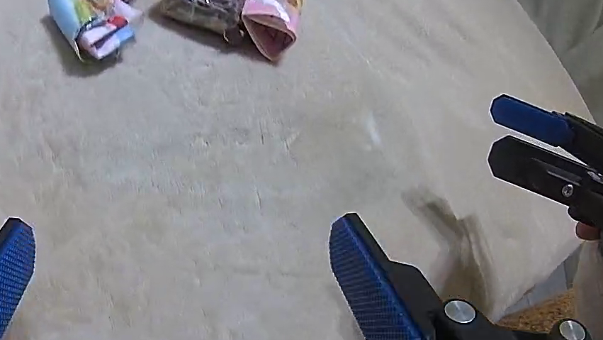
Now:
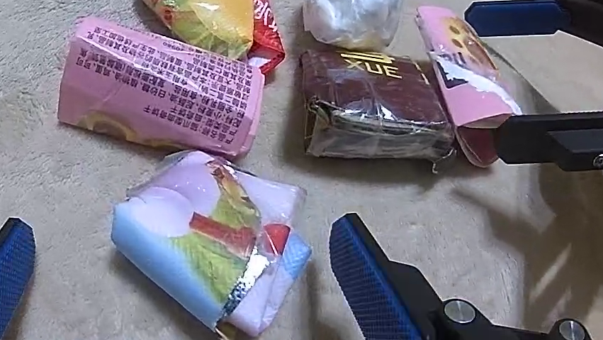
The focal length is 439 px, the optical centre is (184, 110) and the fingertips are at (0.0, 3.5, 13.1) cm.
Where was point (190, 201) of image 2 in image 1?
out of view
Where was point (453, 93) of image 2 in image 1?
[250, 1]
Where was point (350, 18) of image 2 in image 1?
out of view
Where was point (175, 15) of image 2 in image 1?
out of view
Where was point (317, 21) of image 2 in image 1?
out of view
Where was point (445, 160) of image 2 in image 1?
[233, 34]
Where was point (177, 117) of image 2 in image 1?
out of view
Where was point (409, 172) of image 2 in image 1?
[215, 42]
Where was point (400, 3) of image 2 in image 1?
out of view
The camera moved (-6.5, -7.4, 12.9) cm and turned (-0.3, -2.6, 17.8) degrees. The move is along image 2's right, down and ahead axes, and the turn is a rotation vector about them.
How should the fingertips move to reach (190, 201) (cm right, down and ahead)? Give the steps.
In image 1: out of view, so can't triangulate
Depth ≈ 11.4 cm
Right of the camera = (x - centre x) × depth / focal length = (190 - 184) × 11.4 / 439 = 0.2 cm
Down from the camera = (y - centre y) × depth / focal length = (201 - 110) × 11.4 / 439 = 2.4 cm
From the fingertips = (right, down, depth) - fingertips = (0.2, 2.4, 11.4) - (0.0, 3.5, 13.1) = (0.2, -1.1, -1.7) cm
Between the fingers? maybe
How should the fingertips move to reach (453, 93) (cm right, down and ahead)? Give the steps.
In image 1: (250, 1)
Lens distortion: too large to triangulate
Depth ≈ 13.4 cm
Right of the camera ≈ 9.5 cm
Down from the camera ≈ -0.6 cm
From the fingertips = (right, down, depth) - fingertips = (9.5, -0.6, 13.4) - (0.0, 3.5, 13.1) = (9.5, -4.1, 0.3) cm
Between the fingers? no
